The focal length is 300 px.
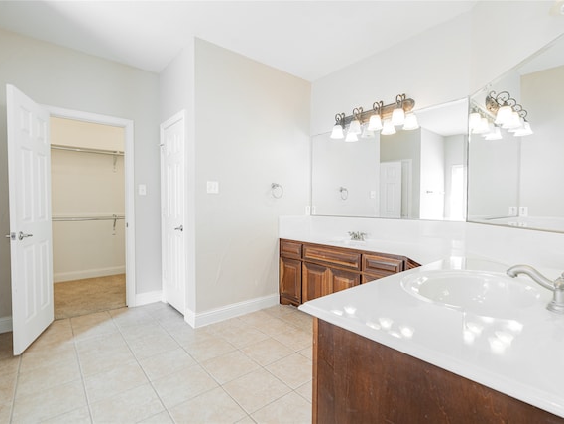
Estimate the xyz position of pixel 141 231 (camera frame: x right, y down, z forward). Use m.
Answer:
(-1.52, 0.21, 3.26)

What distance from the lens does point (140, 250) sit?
325 cm

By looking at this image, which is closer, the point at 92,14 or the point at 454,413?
the point at 454,413

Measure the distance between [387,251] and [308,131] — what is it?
5.99 feet

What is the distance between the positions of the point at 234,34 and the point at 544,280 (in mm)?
2691

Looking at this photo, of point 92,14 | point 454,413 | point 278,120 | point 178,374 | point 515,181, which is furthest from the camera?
point 278,120

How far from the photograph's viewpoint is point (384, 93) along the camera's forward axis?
9.13ft

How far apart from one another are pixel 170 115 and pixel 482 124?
108 inches

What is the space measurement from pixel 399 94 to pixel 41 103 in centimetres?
322

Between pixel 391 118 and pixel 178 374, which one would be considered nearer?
pixel 178 374

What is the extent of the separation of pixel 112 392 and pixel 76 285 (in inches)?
110

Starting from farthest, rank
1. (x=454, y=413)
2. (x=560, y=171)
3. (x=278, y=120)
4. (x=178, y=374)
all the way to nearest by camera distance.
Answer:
(x=278, y=120), (x=178, y=374), (x=560, y=171), (x=454, y=413)

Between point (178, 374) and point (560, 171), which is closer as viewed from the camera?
point (560, 171)

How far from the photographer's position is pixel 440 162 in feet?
7.72

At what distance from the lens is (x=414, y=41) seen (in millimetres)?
2532

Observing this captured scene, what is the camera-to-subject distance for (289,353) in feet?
7.28

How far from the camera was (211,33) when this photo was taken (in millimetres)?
2553

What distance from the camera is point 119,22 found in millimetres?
2417

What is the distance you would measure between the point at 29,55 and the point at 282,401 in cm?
343

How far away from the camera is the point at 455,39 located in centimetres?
226

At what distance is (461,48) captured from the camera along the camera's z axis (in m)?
2.23

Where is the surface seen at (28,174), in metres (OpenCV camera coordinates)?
(-1.97, -0.29, 2.35)

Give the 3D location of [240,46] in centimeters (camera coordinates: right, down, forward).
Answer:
(-38, -152, 276)
